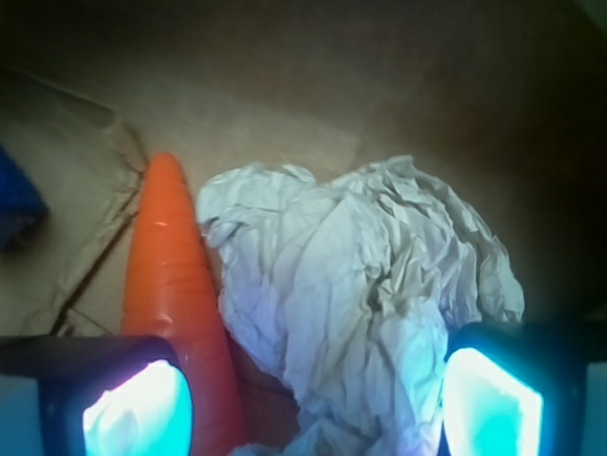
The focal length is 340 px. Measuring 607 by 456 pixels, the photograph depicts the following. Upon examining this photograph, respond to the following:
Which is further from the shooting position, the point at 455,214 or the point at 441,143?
the point at 441,143

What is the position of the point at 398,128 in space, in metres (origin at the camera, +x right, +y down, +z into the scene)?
(0.024, -0.025, 0.088)

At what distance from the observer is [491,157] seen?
87mm

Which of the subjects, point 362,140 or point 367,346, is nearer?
point 367,346

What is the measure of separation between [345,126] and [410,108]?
0.017 metres

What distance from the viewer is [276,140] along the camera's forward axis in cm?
8.6

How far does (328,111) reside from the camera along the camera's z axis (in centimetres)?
8.7

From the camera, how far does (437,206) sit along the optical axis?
0.221 ft

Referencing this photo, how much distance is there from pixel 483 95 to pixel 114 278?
0.097 m

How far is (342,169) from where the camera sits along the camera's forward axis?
0.284ft

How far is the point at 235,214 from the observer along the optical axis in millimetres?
58

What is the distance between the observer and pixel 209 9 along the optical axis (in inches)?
3.18

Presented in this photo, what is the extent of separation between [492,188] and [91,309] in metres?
0.103

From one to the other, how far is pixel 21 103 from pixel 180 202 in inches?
2.03

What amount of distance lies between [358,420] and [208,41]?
0.289 feet

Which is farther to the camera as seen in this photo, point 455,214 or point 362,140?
point 362,140

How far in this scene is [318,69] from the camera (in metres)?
0.084

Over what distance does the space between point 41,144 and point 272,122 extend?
0.057m

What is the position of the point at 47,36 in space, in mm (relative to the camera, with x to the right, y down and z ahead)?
(-65, -49, 80)

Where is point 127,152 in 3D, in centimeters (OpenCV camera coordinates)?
(-4.2, -1.8, 8.1)

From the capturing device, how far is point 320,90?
86 millimetres
